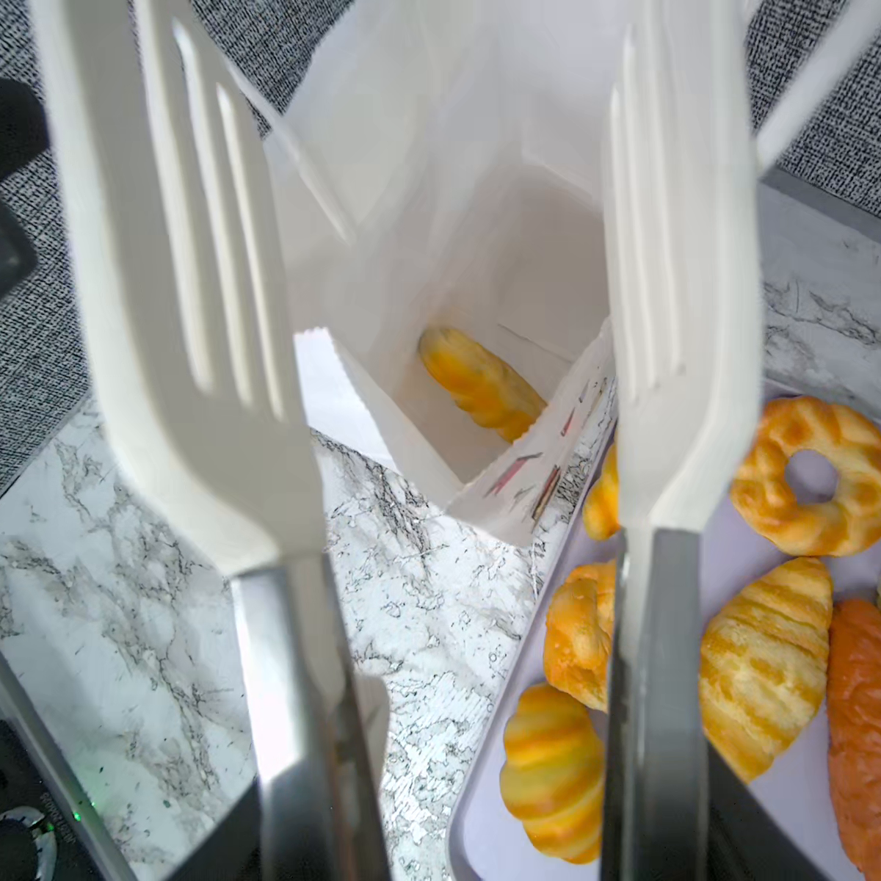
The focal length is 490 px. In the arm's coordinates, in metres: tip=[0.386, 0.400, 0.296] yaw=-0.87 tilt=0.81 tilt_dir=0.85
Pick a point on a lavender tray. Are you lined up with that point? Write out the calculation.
Lavender tray: pixel (489, 849)
Where the gripper would land if lowered vertically: (553, 634)
Gap right in the picture ≈ -0.050 m
Gap up in the picture ≈ -0.126 m
Picture right, in the arm's axes = (cos(yaw), sin(yaw)) = (cos(-0.87), sin(-0.87)) = (0.645, -0.764)
Picture up, in the arm's axes = (-sin(yaw), cos(yaw)) = (0.764, 0.645)
Move = gap right * picture right + gap up * picture up = -0.050 * (0.645, -0.764) + (-0.126) * (0.764, 0.645) = (-0.129, -0.043) m
Goal = tip + move = (0.386, 0.400) + (-0.129, -0.043) = (0.257, 0.357) m
Distance to move = sqrt((-0.129)^2 + (-0.043)^2) = 0.136 m
Lined up (within 0.02 m)? 0.136 >= 0.02, so no
